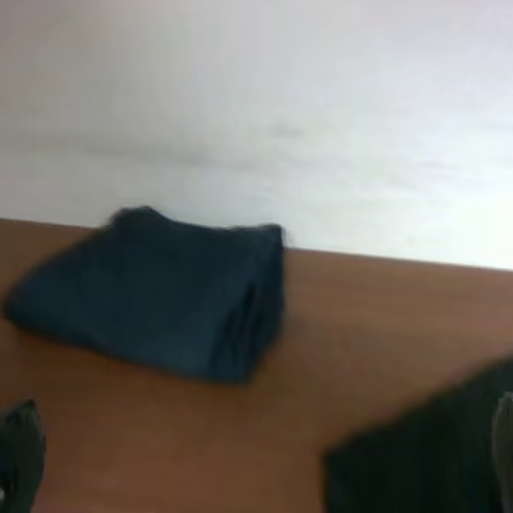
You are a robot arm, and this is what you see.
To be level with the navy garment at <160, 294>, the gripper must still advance 356 mm.
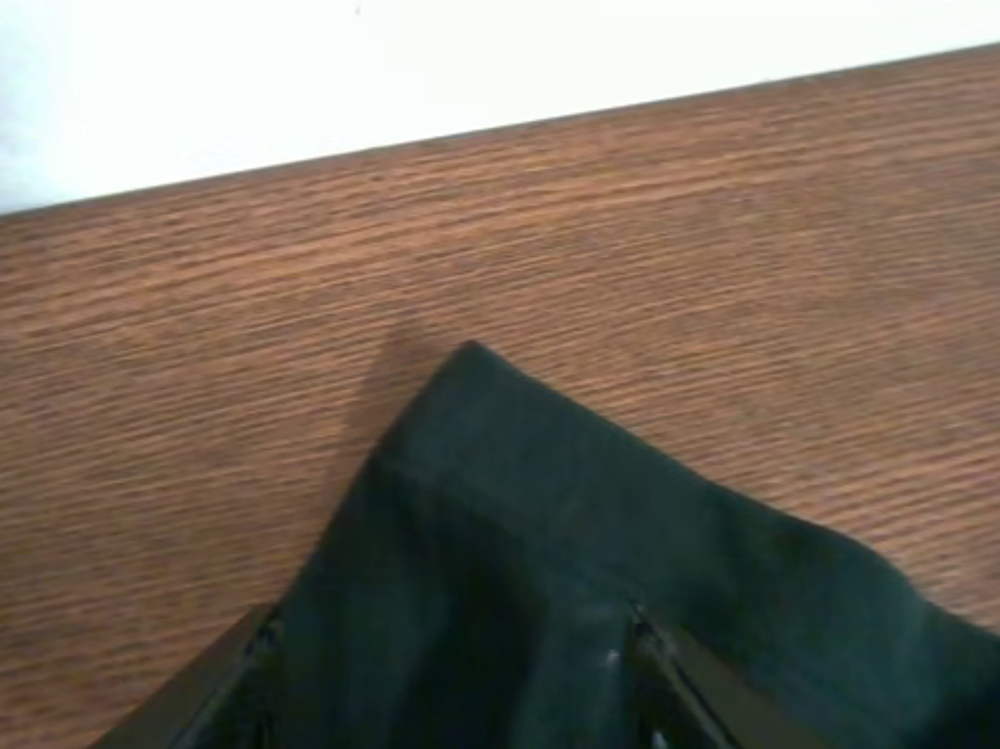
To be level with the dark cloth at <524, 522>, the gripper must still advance 27 mm.
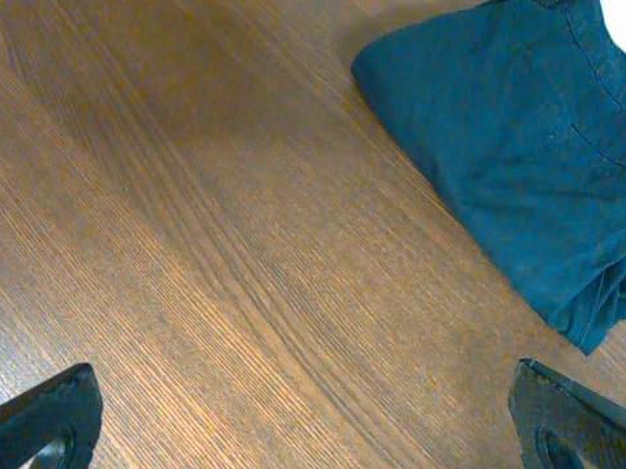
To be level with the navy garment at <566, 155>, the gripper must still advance 245 mm.
